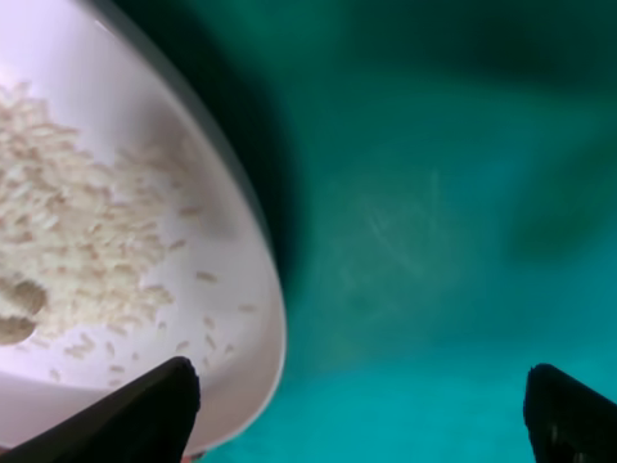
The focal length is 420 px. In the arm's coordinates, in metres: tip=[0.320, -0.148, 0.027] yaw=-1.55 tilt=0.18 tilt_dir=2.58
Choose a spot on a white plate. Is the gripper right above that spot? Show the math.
White plate: at (54, 49)
Where the gripper would land: (368, 297)
Offset right in the picture ≈ -0.062 m
Offset up in the picture ≈ 0.065 m
Picture right, in the arm's axes = (cos(yaw), sin(yaw)) = (cos(-1.55), sin(-1.55)) = (0.021, -1.000)
Picture up, in the arm's axes = (-sin(yaw), cos(yaw)) = (1.000, 0.021)
Move = offset right × picture right + offset up × picture up = -0.062 × (0.021, -1.000) + 0.065 × (1.000, 0.021) = (0.064, 0.063) m
Target = tip + move = (0.320, -0.148) + (0.064, 0.063) = (0.384, -0.085) m
Distance to move = √(0.064² + 0.063²) = 0.090 m
Lined up (within 0.02 m)? 0.090 ≥ 0.02, so no
